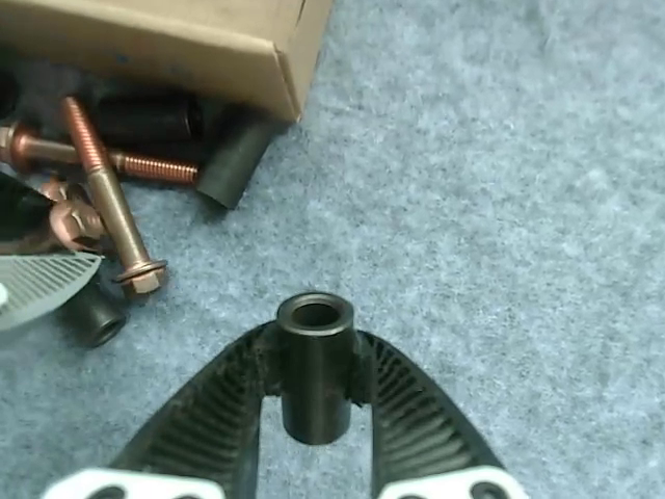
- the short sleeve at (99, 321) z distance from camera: 16.7 centimetres.
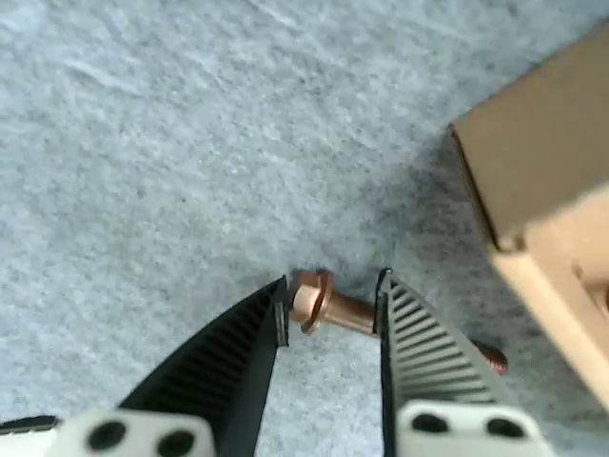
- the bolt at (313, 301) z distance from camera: 12.7 centimetres.
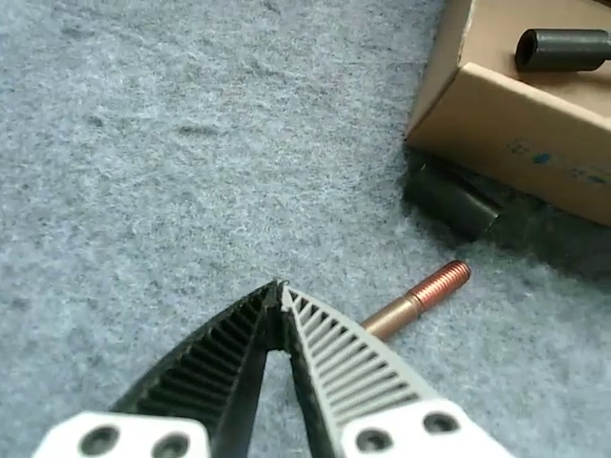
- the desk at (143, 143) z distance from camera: 17.0 centimetres.
